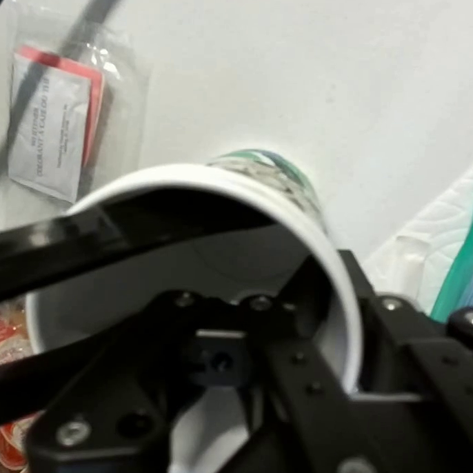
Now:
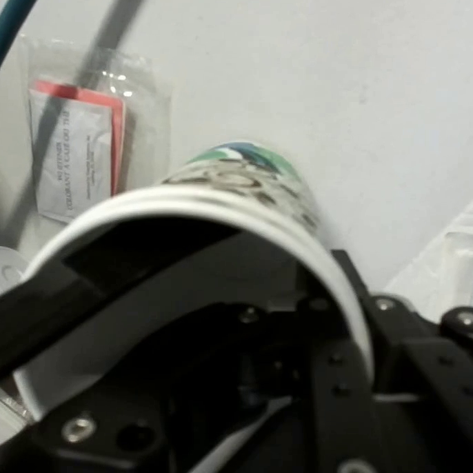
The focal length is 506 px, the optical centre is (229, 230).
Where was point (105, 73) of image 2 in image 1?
[88, 45]
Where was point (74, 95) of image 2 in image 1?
[57, 64]
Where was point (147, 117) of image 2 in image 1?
[124, 93]
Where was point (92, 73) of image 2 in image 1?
[76, 44]
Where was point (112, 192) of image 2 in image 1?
[83, 162]
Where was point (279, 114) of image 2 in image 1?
[251, 104]
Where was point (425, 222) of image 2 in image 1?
[379, 224]
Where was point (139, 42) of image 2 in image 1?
[125, 20]
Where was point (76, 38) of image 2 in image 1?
[65, 9]
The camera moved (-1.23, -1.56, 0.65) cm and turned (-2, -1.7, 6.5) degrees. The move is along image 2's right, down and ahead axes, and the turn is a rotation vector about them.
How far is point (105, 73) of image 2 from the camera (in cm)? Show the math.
Same point in image 1: (88, 45)
Lens distortion: small
With the camera's turn undone = (88, 45) rotated by (2, 1.7, -6.5) degrees = (81, 43)
Disparity in y = 43 − 73 = -30 px
Pixels from centre = 43 − 230 = -187 px
Depth = (focal length × move down − pixels from centre × move ahead) ÷ disparity = (506 × (-1.56) − (-187) × 0.65) ÷ (-30) = (-789.36 − (-121.55)) ÷ (-30) = -667.81 ÷ (-30) = 22.3 cm
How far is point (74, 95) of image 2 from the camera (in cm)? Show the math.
Same point in image 1: (57, 64)
Lens distortion: small
With the camera's turn undone = (57, 64) rotated by (2, 1.7, -6.5) degrees = (53, 66)
Disparity in y = 66 − 95 = -29 px
Pixels from centre = 66 − 230 = -164 px
Depth = (focal length × move down − pixels from centre × move ahead) ÷ disparity = (506 × (-1.56) − (-164) × 0.65) ÷ (-29) = (-789.36 − (-106.6)) ÷ (-29) = -682.76 ÷ (-29) = 23.5 cm
